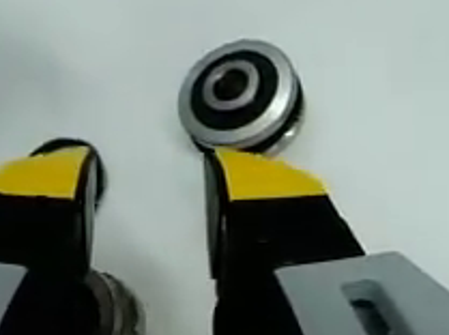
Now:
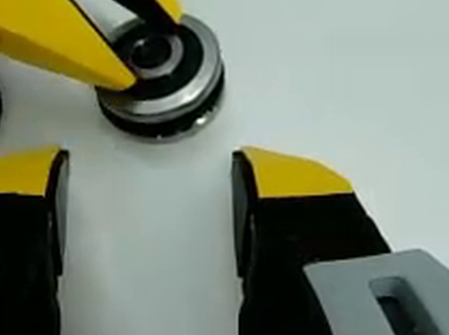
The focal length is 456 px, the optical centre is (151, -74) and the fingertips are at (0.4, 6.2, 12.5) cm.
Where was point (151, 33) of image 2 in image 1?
[226, 65]
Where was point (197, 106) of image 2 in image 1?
[280, 121]
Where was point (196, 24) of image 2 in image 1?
[259, 46]
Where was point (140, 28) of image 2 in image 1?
[215, 63]
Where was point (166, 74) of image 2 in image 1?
[248, 101]
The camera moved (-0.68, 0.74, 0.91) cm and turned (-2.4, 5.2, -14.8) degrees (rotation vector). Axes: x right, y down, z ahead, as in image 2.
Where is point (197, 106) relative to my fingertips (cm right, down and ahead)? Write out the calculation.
Same point in image 1: (280, 121)
Lens distortion: too large to triangulate
Estimated depth ≈ 13.0 cm
Right of the camera ≈ 1.4 cm
Down from the camera ≈ 5.5 cm
From the fingertips = (right, down, depth) − fingertips = (1.4, 5.5, 13.0) − (0.4, 6.2, 12.5) = (1.0, -0.7, 0.5) cm
Between the fingers? yes
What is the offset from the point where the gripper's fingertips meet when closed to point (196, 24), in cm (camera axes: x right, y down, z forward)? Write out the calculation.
Same point in image 1: (259, 46)
Lens distortion: too large to triangulate
Estimated depth ≈ 14.6 cm
Right of the camera = (x − centre x) × depth / focal length = (196 − 151) × 14.6 / 456 = 1.4 cm
Down from the camera = (y − centre y) × depth / focal length = (24 − (-74)) × 14.6 / 456 = 3.1 cm
From the fingertips = (right, down, depth) − fingertips = (1.4, 3.1, 14.6) − (0.4, 6.2, 12.5) = (1.0, -3.1, 2.1) cm
Between the fingers? no
